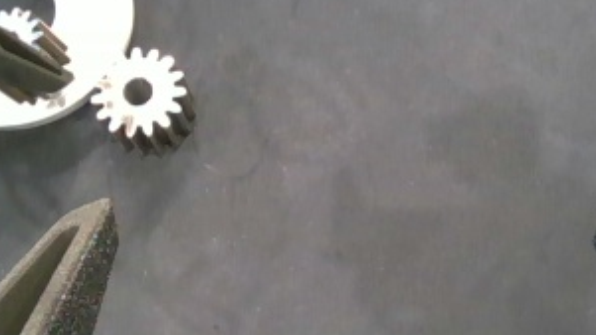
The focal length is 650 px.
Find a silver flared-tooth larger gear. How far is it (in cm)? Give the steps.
Position in the image: (141, 98)
Endpoints: (115, 65), (181, 140)
Size in pixels = √((181 - 115)² + (140 - 65)²) = 100 px
Physical size ≈ 5.3 cm
Distance from the camera = focal length × physical size / size in pixels = 650 × 5.3 / 100 = 34.5 cm
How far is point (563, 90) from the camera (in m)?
0.368
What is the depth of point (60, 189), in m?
0.362
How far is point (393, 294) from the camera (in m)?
0.348
